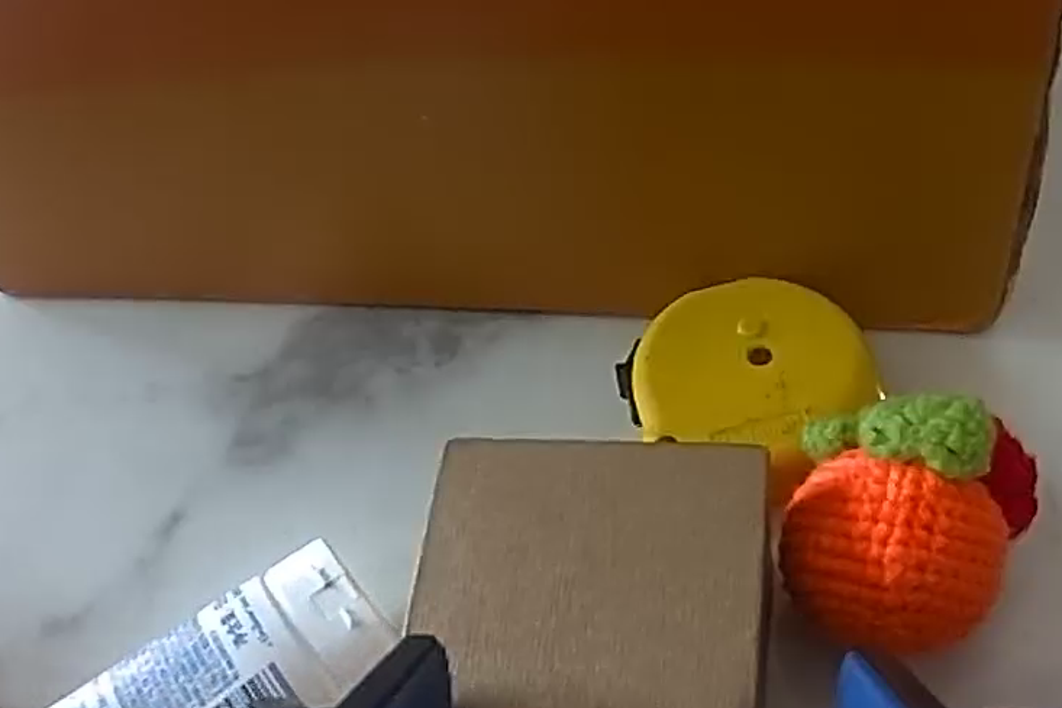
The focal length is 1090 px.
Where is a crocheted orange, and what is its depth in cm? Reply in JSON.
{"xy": [896, 540], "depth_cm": 18.1}
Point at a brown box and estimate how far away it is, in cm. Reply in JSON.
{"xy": [590, 585], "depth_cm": 17.5}
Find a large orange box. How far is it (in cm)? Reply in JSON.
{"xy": [622, 62], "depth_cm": 20.2}
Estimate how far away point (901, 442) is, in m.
0.186
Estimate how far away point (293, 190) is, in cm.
24.2
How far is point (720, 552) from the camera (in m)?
0.176
